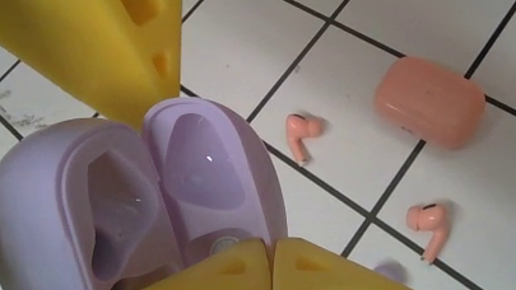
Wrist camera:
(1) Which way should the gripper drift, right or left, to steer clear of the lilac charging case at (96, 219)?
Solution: Right.
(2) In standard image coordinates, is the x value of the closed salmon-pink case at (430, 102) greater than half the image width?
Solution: Yes.
